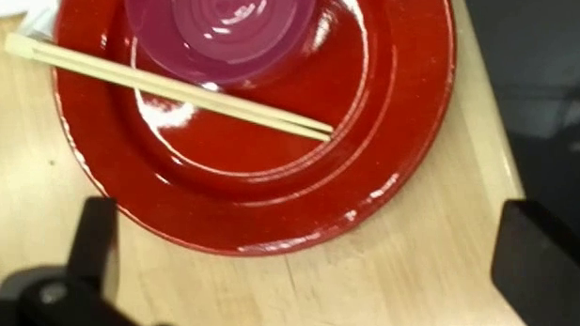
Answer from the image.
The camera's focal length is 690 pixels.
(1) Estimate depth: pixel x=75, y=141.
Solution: 0.447 m, roughly.
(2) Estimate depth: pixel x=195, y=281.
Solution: 0.474 m, roughly.
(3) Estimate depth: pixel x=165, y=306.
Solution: 0.477 m, roughly.
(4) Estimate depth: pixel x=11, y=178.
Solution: 0.487 m, roughly.
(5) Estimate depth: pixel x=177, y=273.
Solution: 0.475 m, roughly.
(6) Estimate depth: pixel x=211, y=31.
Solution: 0.454 m, roughly.
